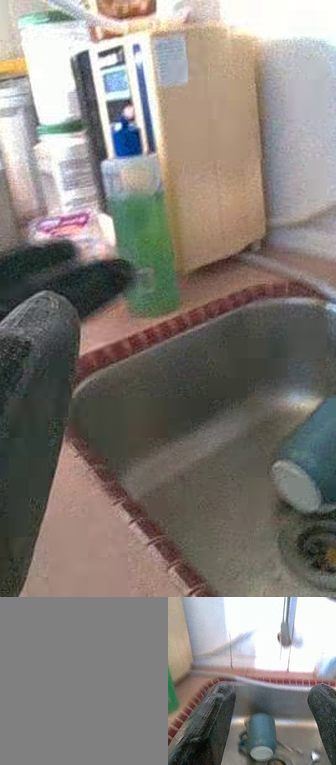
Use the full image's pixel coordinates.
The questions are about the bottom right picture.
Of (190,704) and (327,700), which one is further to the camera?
(190,704)

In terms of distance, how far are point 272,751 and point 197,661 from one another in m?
0.358

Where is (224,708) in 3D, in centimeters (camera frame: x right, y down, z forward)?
(-1.4, 1.4, 7.8)

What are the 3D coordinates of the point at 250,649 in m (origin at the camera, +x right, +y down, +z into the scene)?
(-0.005, -0.100, 0.479)

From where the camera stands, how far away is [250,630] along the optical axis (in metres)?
0.452

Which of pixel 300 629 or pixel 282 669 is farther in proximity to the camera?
pixel 282 669

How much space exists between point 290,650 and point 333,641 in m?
0.126

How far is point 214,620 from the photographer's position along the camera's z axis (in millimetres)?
449

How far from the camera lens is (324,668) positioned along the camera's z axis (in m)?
0.422

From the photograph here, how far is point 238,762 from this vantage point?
39.0 centimetres

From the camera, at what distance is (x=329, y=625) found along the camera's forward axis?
0.426m

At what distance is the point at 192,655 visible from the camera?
46.3cm

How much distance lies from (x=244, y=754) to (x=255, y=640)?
1.078ft

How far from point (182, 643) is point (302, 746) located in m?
0.434

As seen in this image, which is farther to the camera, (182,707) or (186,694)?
(186,694)

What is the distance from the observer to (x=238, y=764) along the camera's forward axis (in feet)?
1.262

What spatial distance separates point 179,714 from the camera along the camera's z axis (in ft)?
1.014
